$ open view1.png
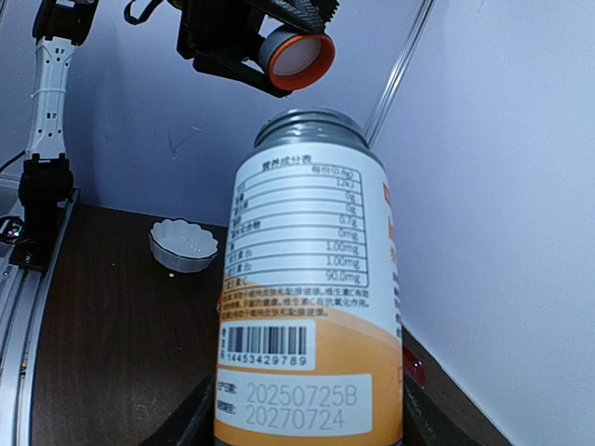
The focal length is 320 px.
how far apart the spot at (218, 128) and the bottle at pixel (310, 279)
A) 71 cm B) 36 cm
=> A)
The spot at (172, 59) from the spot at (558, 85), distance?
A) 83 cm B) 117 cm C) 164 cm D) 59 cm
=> A)
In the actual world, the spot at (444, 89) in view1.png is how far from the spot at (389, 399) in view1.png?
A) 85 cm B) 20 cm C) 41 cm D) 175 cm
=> A)
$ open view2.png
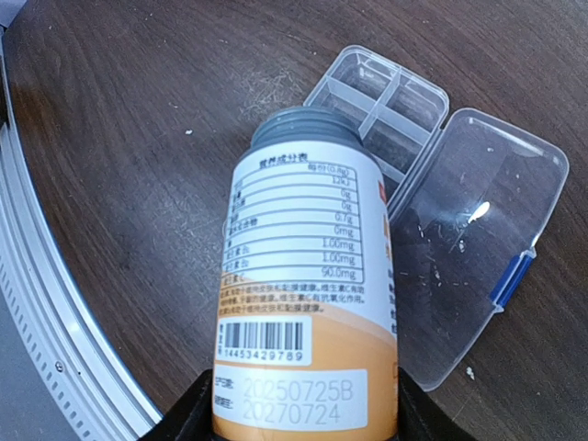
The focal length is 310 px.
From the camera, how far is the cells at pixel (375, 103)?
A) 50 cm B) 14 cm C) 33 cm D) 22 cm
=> B)
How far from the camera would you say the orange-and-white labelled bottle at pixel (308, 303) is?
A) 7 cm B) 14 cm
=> A)
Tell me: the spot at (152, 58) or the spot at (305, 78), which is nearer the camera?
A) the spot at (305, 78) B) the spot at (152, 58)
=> A)
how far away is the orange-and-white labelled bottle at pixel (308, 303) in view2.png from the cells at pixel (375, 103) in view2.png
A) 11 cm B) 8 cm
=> A)
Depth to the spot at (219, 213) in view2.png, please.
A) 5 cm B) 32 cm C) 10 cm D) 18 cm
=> D)
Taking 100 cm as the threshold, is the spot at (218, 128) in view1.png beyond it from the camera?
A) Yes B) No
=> B)
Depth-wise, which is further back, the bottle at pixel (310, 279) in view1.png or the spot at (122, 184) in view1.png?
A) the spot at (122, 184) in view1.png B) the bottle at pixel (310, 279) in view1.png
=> A)
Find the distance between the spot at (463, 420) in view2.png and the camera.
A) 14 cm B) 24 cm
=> A)
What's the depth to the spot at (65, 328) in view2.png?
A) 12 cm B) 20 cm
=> B)
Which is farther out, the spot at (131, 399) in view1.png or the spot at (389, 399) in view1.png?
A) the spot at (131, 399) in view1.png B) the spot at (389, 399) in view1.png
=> A)
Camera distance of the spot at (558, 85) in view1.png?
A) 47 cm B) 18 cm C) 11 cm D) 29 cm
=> A)
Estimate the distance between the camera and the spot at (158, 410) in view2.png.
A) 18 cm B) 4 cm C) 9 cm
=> A)
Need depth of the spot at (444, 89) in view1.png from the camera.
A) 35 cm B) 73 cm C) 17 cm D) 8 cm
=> B)
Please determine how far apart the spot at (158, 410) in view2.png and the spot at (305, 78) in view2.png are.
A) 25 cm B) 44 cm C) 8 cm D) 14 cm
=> A)
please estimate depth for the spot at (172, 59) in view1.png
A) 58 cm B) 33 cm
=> A)
